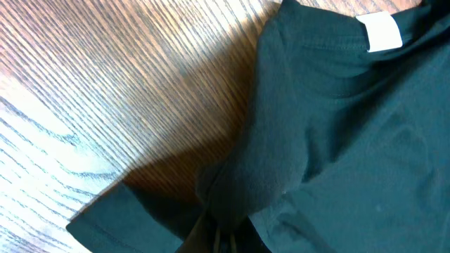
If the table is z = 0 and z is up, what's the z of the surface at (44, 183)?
0 mm
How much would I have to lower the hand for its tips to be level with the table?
89 mm
